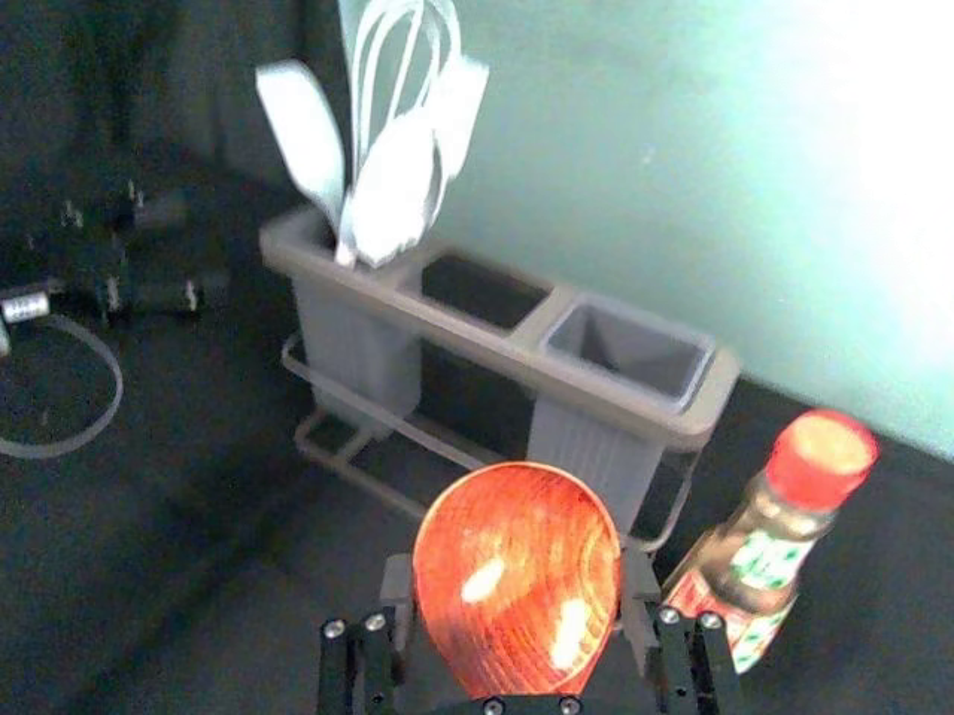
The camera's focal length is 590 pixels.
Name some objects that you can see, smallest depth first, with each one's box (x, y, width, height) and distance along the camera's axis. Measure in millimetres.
white spoon: [343, 109, 101, 158], 249 mm
bottle with red cap: [663, 410, 215, 263], 258 mm
white spatula: [425, 55, 64, 127], 265 mm
gray utensil holder: [528, 295, 188, 237], 269 mm
white spatula: [256, 60, 88, 171], 288 mm
gray utensil holder: [292, 279, 128, 159], 319 mm

